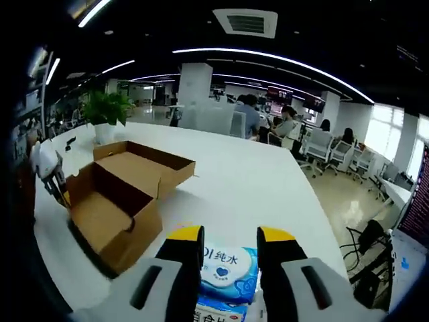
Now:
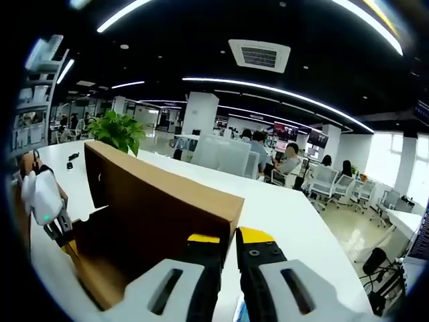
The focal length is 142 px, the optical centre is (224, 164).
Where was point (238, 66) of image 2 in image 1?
[227, 34]
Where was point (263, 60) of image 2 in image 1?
[251, 27]
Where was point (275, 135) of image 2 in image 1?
[273, 100]
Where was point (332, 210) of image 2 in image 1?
[330, 177]
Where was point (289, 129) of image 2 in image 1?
[284, 93]
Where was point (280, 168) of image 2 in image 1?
[276, 131]
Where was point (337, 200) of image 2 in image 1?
[335, 166]
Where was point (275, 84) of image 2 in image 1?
[267, 49]
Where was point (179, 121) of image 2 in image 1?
[173, 92]
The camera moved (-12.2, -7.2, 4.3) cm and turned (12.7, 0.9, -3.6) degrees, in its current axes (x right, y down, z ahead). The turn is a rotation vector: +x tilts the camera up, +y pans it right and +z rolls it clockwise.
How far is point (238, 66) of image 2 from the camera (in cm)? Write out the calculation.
In image 1: (227, 34)
Lens distortion: too large to triangulate
Estimated depth ≈ 262.2 cm
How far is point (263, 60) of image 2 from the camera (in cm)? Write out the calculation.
In image 1: (251, 27)
Lens distortion: too large to triangulate
Estimated depth ≈ 202.2 cm
